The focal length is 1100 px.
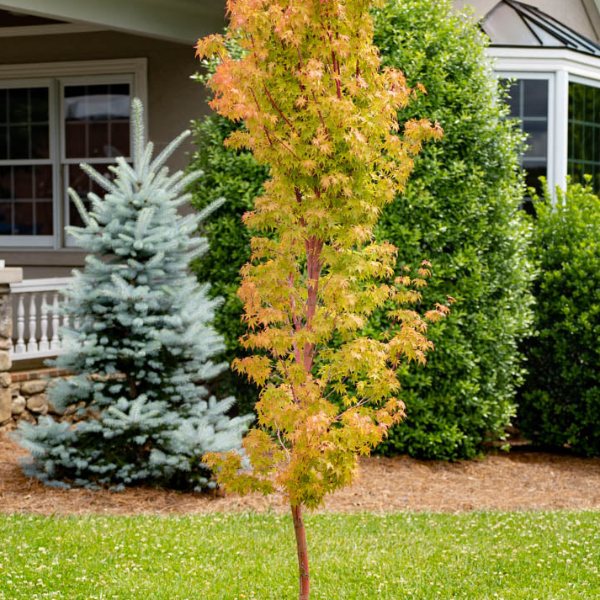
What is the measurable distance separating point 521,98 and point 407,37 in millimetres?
2832

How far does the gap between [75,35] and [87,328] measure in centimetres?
520

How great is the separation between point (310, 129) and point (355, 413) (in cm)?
104

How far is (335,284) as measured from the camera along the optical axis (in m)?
4.00

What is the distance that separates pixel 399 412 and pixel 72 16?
257 inches

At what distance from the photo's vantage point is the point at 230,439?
7.53 metres

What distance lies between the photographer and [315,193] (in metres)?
4.06

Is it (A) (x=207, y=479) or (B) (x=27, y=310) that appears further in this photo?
(B) (x=27, y=310)

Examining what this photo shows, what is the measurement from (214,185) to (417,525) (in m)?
3.66

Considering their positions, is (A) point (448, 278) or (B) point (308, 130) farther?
(A) point (448, 278)

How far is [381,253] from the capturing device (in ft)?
13.9

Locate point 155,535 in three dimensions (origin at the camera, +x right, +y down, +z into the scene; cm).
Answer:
(-82, 134, 620)

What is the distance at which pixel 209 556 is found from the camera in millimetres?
5796

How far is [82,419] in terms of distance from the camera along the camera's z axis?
8.16 meters

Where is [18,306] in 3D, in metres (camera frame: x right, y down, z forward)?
(-2.91, 0.07, 11.32)

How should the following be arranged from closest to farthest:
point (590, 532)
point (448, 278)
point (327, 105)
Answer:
point (327, 105)
point (590, 532)
point (448, 278)

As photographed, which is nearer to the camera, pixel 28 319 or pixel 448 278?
pixel 448 278

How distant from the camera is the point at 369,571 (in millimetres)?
5531

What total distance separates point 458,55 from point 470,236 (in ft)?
4.85

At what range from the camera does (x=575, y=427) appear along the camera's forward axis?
9.72 meters

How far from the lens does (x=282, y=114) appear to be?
4.03m

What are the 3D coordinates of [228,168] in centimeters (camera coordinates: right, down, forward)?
(-58, -106, 889)

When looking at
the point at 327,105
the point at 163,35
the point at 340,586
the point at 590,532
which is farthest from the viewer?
the point at 163,35
